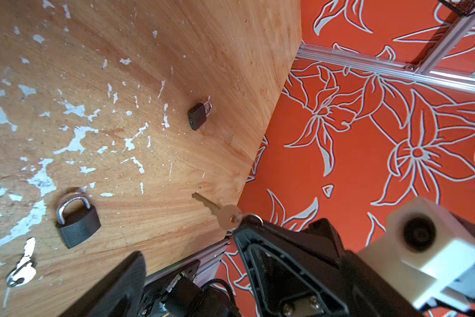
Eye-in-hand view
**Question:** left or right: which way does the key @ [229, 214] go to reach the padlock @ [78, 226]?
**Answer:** left

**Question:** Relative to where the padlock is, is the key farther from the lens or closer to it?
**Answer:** closer

